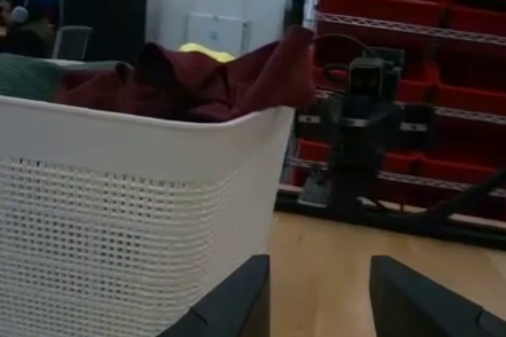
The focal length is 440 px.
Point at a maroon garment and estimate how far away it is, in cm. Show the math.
Position in the image: (181, 87)
Edge pixels: (56, 98), (310, 68)
Size in pixels = √((310 − 56)² + (98 − 68)²) = 256 px
Real size ≈ 17.0 cm
Depth = focal length × real size ÷ size in pixels = 440 × 17.0 ÷ 256 = 29.2 cm
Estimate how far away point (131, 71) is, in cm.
29.1
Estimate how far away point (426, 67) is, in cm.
205.4
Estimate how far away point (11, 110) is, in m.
0.173
